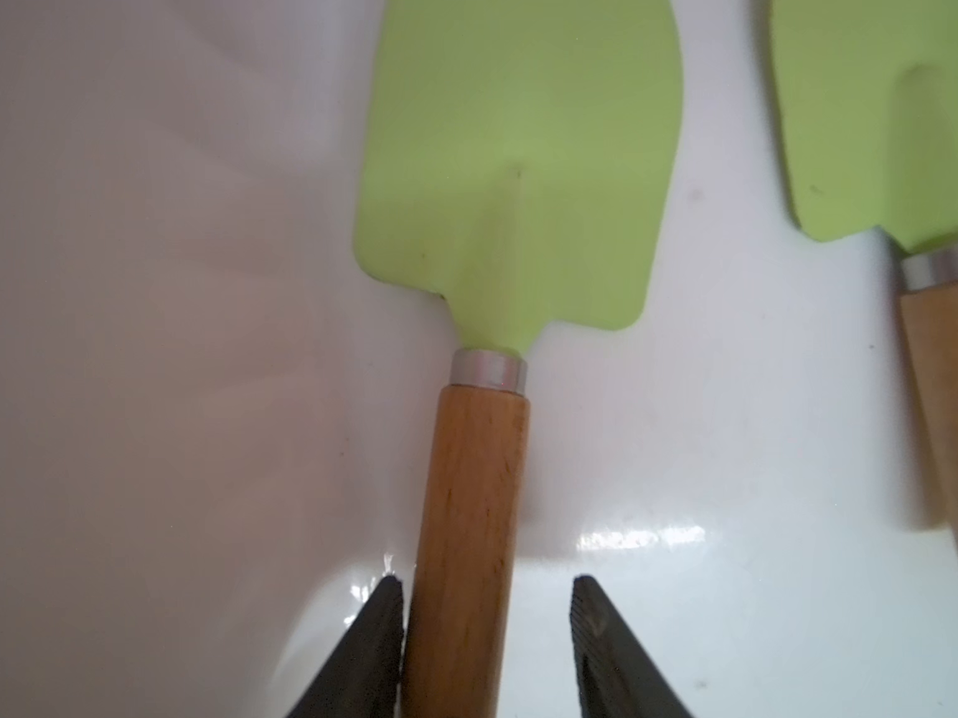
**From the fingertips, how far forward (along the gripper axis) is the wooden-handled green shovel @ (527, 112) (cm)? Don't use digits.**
five centimetres

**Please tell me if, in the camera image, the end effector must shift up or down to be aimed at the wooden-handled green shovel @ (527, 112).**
up

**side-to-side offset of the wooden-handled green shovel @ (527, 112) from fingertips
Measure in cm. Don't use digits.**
one centimetre to the right

